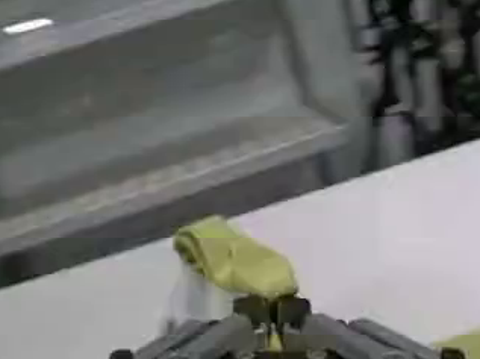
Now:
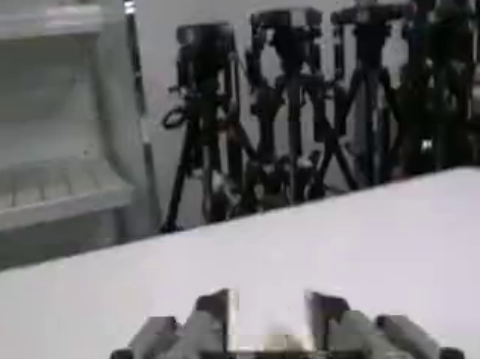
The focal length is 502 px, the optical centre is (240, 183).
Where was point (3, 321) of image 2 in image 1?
[316, 235]
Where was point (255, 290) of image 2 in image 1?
out of view
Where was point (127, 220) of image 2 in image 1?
[329, 162]
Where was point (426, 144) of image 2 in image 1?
out of view
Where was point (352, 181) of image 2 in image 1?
out of view
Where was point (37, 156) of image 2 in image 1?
[241, 113]
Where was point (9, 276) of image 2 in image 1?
[295, 202]
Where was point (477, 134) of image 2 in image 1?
out of view
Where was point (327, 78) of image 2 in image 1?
out of view
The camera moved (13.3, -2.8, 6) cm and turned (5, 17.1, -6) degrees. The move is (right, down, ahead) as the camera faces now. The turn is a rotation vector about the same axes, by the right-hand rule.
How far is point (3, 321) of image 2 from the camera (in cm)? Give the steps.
In image 1: (316, 235)
Lens distortion: small
Without the rotation = (316, 235) rotated by (-5, -17.1, 6) degrees = (157, 280)
Disparity in x = 157 - 3 = 154 px
Pixels from centre = 157 - 240 = -83 px
Depth = (focal length * move right - pixels from centre * move ahead) / disparity = (502 * 13.3 - (-83) * 6) / 154 = (6676.6 - (-498)) / 154 = 7174.6 / 154 = 46.6 cm
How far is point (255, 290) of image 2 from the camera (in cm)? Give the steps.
In image 1: out of view, so can't triangulate
Depth: about 48.1 cm
